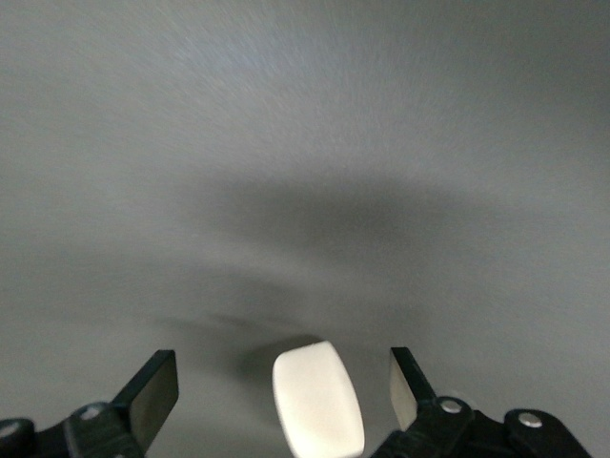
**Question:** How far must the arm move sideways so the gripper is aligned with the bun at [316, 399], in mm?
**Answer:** Lining my fingers up with the bun at [316, 399] takes a sideways move of 15 millimeters right.

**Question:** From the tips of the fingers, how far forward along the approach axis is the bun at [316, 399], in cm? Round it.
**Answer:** The fingertips would draw level with the bun at [316, 399] after a forward move of 2 centimeters.

